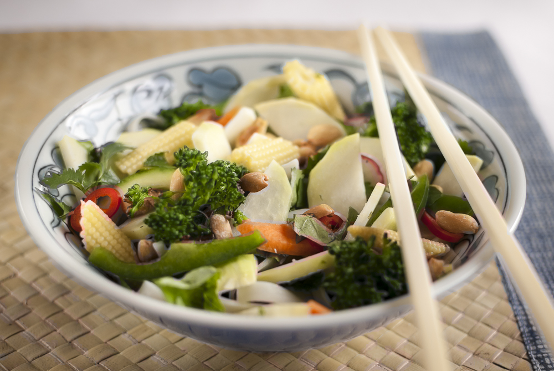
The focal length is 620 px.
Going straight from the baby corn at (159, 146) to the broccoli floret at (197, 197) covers 0.050 m.
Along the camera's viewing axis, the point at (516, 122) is 0.383 m out.
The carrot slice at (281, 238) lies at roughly 0.234 m from the camera.
